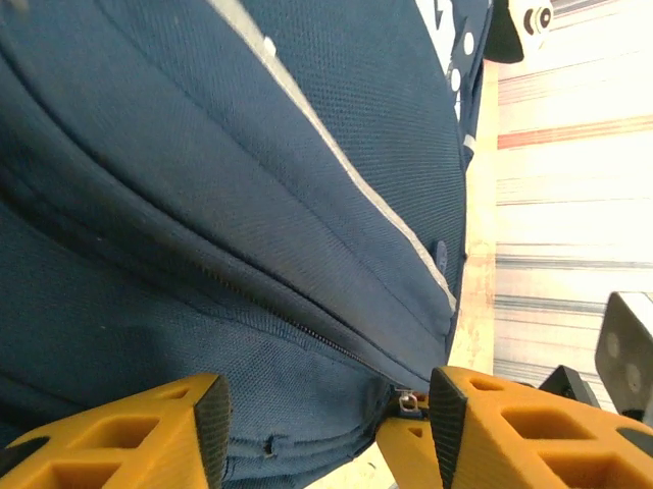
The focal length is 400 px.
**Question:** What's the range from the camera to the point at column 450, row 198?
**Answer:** Approximately 203 mm

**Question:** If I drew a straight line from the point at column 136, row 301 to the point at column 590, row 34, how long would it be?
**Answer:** Approximately 837 mm

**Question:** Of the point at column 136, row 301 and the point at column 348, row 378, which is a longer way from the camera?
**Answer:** The point at column 348, row 378

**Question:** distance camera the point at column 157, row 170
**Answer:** Approximately 72 mm

